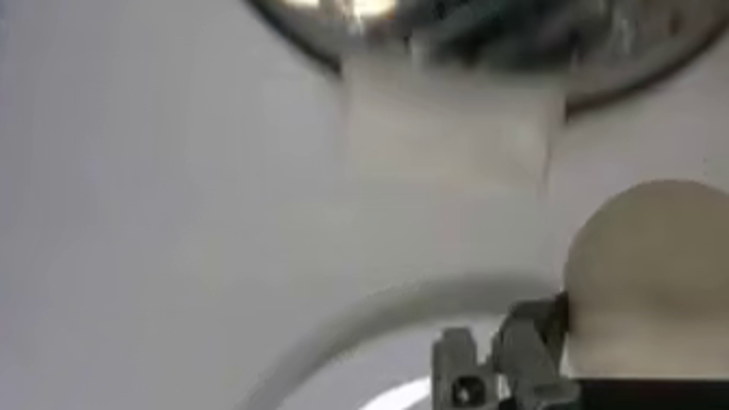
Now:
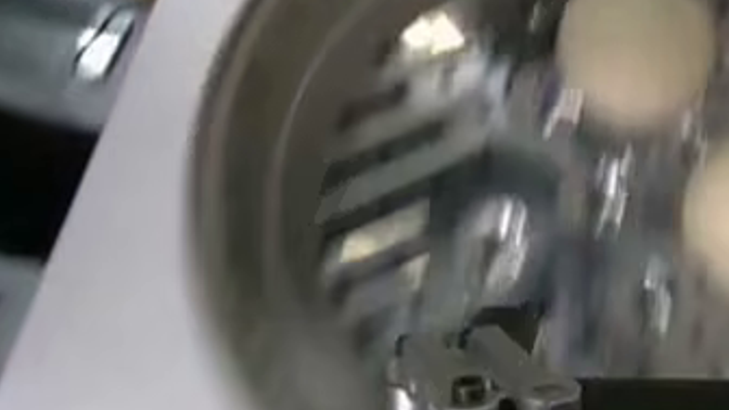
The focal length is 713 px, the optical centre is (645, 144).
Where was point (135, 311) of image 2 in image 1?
[98, 136]
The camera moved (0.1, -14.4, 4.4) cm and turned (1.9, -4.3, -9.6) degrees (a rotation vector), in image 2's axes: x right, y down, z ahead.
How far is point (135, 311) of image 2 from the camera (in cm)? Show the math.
Match in image 1: (98, 136)
Lens distortion: too large to triangulate
Depth by eye ≈ 42.1 cm
